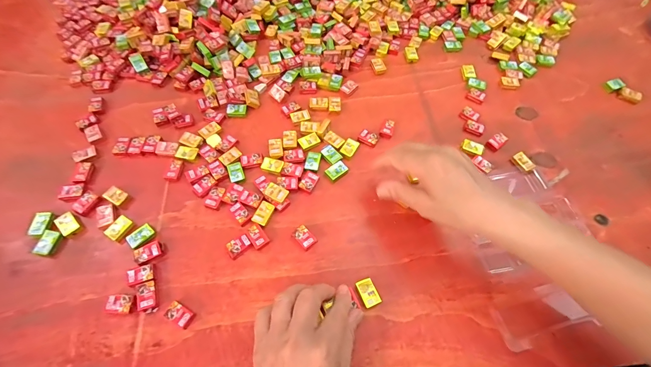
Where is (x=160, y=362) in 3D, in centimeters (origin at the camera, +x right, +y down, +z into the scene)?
(-14.9, 16.1, 27.7)

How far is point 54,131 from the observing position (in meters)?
0.391

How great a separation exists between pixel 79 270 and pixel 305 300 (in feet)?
0.798

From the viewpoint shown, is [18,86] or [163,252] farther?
[18,86]

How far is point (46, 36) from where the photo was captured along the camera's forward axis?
477 millimetres

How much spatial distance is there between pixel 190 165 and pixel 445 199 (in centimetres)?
28.8

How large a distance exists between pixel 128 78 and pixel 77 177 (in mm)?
162

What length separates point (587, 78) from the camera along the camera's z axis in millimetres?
471

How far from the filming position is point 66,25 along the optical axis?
478mm

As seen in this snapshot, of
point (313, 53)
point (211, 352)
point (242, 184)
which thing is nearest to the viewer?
point (211, 352)

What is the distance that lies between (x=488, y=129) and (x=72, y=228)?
515mm

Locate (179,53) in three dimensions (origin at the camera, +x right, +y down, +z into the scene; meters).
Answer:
(-0.206, -0.184, 0.434)

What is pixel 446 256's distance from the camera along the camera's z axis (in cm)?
33.6

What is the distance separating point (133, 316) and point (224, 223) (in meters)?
0.119

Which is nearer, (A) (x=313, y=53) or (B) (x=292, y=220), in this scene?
(B) (x=292, y=220)

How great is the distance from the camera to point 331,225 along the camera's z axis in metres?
0.348

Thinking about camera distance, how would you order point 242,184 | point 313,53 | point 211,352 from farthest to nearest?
point 313,53 → point 242,184 → point 211,352

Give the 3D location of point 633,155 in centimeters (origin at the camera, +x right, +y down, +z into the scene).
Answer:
(40.6, -3.7, 40.5)

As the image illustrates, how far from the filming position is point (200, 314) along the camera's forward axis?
298mm

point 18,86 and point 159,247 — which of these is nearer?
point 159,247

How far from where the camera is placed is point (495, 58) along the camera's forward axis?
0.477 meters

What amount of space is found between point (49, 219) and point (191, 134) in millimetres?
173

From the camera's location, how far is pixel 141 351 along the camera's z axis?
0.922 feet
